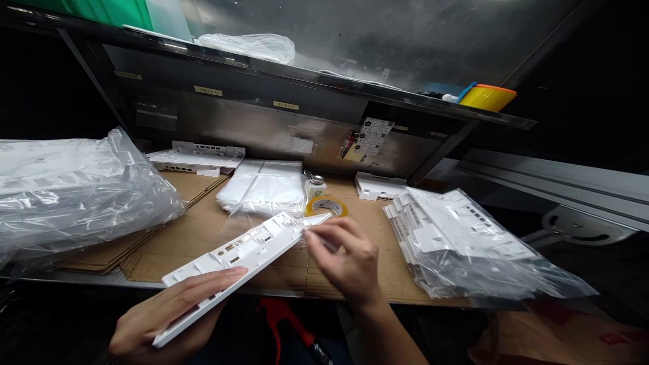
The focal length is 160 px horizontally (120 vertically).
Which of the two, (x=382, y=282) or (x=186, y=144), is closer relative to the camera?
(x=382, y=282)

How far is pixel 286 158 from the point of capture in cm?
60.5

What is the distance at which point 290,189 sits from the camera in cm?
45.7

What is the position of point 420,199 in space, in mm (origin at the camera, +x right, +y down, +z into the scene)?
(251, 52, 405)

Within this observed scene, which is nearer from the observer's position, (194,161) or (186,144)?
(194,161)

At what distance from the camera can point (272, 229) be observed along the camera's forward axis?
12.94 inches

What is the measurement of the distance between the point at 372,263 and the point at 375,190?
42.5 cm

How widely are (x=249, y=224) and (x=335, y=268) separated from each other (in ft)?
0.854

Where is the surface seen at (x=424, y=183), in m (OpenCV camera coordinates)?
(0.563, 0.001, 0.870)

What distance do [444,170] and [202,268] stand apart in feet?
3.278

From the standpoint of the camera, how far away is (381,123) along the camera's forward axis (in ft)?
1.679

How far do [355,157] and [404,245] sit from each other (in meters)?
0.409

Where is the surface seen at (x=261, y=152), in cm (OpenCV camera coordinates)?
(-22.7, -15.4, 59.6)

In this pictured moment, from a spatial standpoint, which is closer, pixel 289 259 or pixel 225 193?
pixel 289 259

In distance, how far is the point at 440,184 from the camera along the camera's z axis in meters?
0.841

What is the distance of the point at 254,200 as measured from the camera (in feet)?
1.309

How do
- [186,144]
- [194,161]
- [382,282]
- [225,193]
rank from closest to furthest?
[382,282] < [225,193] < [194,161] < [186,144]

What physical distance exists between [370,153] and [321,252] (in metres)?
0.519

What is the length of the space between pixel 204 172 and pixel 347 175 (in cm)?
50.8

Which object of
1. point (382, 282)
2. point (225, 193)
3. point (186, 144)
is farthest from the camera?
point (186, 144)

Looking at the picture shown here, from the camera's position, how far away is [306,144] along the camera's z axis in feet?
1.834

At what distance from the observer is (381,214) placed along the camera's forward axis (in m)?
0.508

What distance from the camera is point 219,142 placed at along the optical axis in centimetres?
65.3
